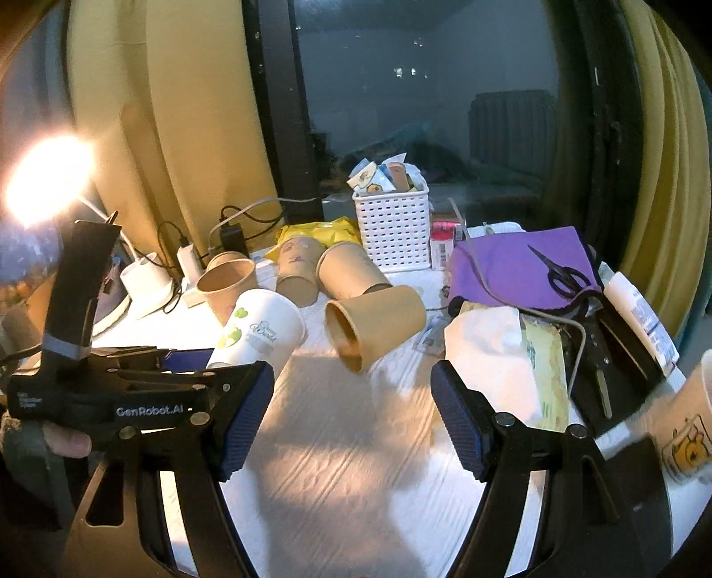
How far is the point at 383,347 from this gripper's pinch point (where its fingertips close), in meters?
0.10

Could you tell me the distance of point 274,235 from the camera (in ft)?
1.50

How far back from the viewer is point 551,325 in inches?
7.87

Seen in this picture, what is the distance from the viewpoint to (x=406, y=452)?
0.17 m

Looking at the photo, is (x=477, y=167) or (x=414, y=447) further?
(x=477, y=167)

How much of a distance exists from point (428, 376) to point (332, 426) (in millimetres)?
95

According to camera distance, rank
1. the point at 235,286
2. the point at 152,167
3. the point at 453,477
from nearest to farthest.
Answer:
the point at 453,477 → the point at 235,286 → the point at 152,167

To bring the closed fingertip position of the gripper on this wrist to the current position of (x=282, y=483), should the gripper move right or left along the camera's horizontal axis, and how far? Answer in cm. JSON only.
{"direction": "left", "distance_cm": 5.3}

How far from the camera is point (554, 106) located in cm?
48.0

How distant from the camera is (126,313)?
1.288 ft

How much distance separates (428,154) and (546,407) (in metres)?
0.53

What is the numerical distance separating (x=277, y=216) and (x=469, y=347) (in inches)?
15.16

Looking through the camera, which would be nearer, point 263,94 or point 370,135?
point 263,94

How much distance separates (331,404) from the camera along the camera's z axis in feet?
0.73

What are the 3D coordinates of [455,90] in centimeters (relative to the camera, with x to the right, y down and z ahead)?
(22.3, -43.9, 45.0)

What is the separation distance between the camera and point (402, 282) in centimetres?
36.8

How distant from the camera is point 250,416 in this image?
83mm

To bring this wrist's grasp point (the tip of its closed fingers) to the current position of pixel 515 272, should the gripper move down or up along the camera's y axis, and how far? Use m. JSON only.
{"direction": "up", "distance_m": 0.060}

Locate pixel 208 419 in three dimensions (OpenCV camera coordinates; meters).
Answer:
(-0.044, 0.040, 0.070)

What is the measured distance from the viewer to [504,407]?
0.432 ft

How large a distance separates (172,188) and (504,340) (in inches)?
20.41

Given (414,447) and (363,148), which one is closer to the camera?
(414,447)

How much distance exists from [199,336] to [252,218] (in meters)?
0.21

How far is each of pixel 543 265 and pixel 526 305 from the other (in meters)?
0.08

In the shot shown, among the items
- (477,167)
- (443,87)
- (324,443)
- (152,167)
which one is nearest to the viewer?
(324,443)

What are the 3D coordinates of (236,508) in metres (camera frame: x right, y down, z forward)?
(-0.087, 0.163, 0.144)

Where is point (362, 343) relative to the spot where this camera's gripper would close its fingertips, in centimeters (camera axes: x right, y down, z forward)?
(0.7, 0.5, 8.5)
